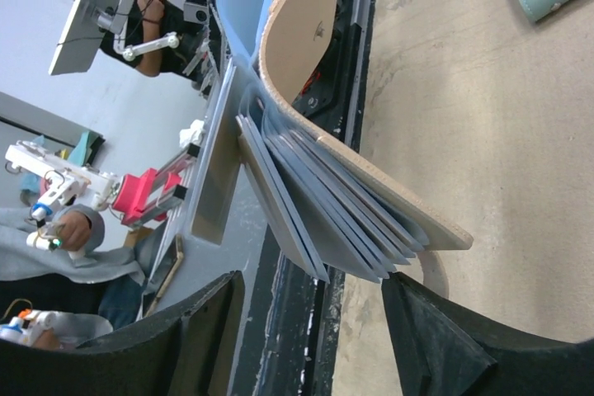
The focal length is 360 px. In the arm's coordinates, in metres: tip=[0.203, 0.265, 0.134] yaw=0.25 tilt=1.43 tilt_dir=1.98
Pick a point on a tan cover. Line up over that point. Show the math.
Tan cover: pixel (374, 186)
Going straight down, the gripper lands at: (473, 339)
Offset right in the picture ≈ 0.056 m, after correcting for the viewing angle (in raw pixels, the point is left of the landing spot)
Offset up in the picture ≈ 0.008 m
Picture right, in the arm's axes = (cos(yaw), sin(yaw)) = (cos(0.25), sin(0.25)) = (0.969, 0.247)
Picture up, in the arm's axes = (-sin(yaw), cos(yaw)) = (-0.247, 0.969)
Move = offset right × picture right + offset up × picture up = 0.056 × (0.969, 0.247) + 0.008 × (-0.247, 0.969) = (0.052, 0.022) m
New position = tip + move = (0.203, 0.265) + (0.052, 0.022) = (0.255, 0.287) m
Length of the move = √(0.052² + 0.022²) = 0.056 m
Lined up already (within 0.02 m)? 0.056 ≥ 0.02, so no
